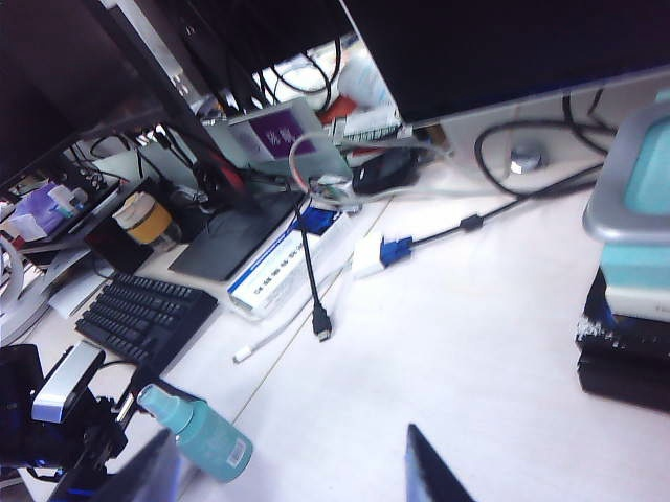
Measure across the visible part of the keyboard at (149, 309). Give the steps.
Real size ≈ 13.1 cm
Edges: (117, 353), (169, 283)
Size in the image = √((169 - 117)² + (353 - 283)²) = 87 px
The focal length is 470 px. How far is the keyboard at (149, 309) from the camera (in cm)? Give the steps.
Depth = focal length · real size / size in the image = 470 · 13.1 / 87 = 70.8 cm
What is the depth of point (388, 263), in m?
0.57
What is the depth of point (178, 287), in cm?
76.1
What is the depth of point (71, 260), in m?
1.14
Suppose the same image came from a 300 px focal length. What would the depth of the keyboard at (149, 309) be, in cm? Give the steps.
Depth = focal length · real size / size in the image = 300 · 13.1 / 87 = 45.2 cm
